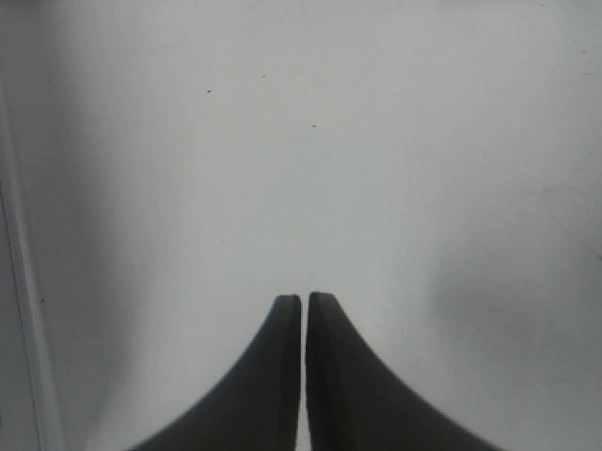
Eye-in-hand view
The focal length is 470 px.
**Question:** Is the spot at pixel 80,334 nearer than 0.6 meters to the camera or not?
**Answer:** Yep

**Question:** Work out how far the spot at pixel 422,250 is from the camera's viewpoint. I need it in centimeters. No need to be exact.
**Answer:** Roughly 21 centimeters

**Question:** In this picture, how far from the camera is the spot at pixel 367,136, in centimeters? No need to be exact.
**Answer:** Roughly 23 centimeters

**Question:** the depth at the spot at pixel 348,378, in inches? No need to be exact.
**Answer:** Roughly 3 inches

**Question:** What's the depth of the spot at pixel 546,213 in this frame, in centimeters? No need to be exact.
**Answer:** Roughly 19 centimeters

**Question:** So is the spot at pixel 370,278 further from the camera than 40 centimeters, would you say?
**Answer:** Nope

